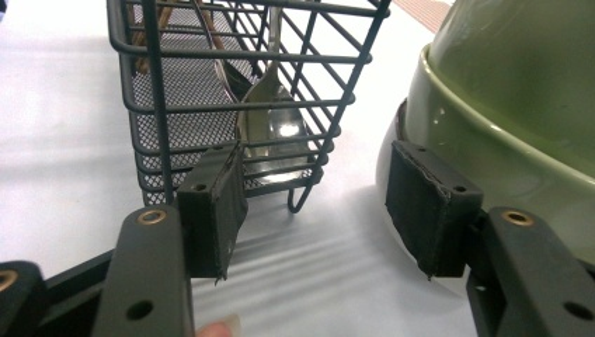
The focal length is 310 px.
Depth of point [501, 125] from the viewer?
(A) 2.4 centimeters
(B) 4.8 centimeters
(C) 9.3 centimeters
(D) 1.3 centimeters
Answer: C
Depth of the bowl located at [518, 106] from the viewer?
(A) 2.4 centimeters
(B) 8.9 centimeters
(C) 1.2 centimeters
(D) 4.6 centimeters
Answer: B
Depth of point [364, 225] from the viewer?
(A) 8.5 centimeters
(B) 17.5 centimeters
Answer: B
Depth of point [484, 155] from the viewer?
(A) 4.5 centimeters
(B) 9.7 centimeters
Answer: B
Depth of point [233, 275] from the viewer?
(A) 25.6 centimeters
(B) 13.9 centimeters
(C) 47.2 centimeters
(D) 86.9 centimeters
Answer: B
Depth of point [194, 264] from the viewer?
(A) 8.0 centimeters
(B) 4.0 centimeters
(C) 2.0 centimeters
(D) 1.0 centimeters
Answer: A
